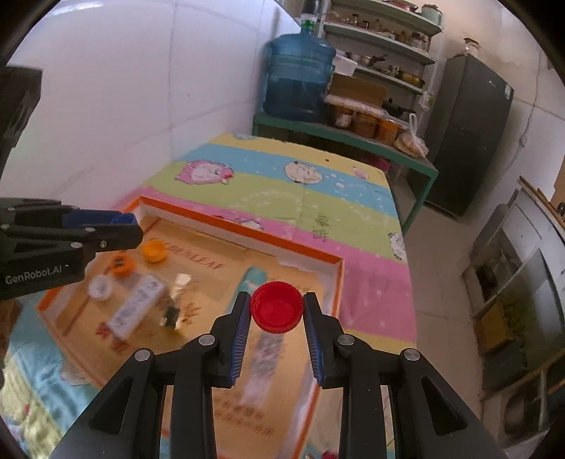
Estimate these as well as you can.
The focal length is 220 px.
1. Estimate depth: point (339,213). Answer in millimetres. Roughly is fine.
362 mm
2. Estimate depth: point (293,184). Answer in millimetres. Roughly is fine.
410 mm
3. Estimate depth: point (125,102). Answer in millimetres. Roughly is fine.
244 mm
